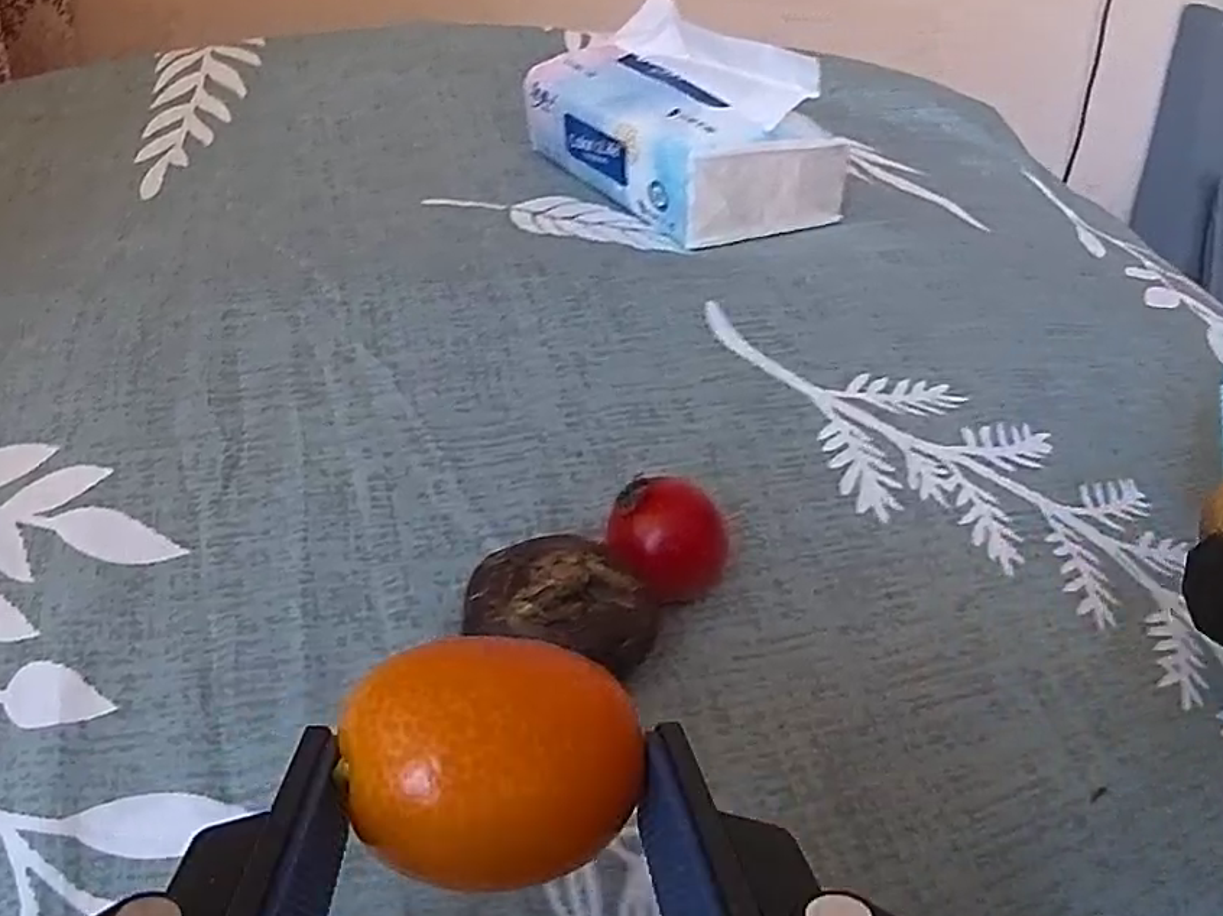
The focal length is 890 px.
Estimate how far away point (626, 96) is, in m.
0.347
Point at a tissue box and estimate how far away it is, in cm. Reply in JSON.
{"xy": [618, 119], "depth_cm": 33.8}
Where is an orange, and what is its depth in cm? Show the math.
Location: (489, 757)
Endpoints: (341, 763), (642, 763)
Span in the image = 642 - 341 = 301 px
Real span ≈ 3.8 cm
Distance = focal length × real span / span in the image = 890 × 3.8 / 301 = 11.2 cm
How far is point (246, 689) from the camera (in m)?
0.190
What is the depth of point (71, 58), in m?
0.891
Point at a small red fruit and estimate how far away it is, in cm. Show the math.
Location: (665, 529)
Endpoints: (624, 489), (716, 581)
Span in the image = √((716 - 624)² + (581 - 489)²) = 130 px
Real span ≈ 3.1 cm
Distance = focal length × real span / span in the image = 890 × 3.1 / 130 = 21.2 cm
